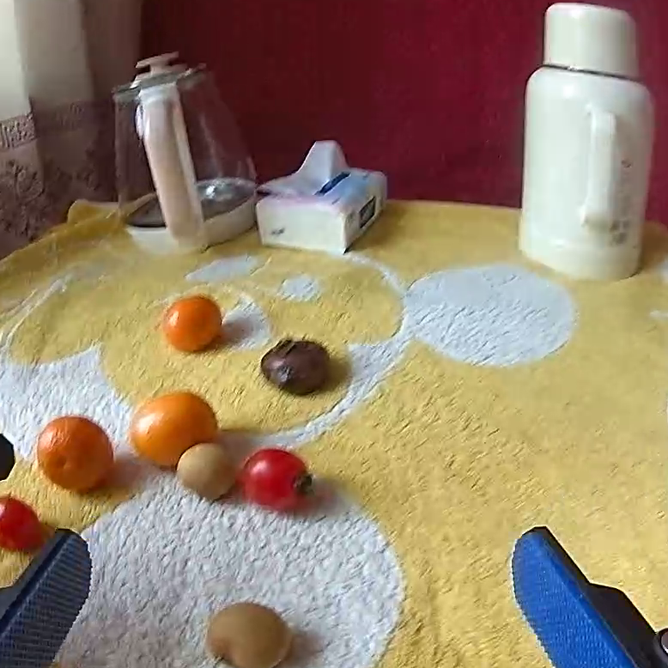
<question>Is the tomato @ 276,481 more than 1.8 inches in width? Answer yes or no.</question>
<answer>No</answer>
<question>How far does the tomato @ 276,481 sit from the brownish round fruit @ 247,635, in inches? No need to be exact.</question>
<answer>3</answer>
